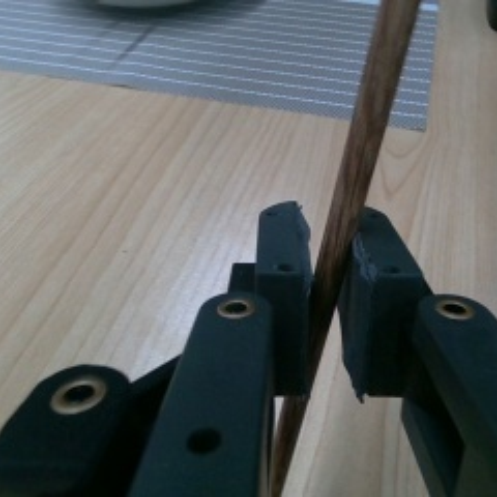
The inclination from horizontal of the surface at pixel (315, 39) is 0 degrees.
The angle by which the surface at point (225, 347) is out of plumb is 61 degrees.
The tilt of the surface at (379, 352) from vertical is 32 degrees.
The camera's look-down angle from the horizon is 51 degrees.
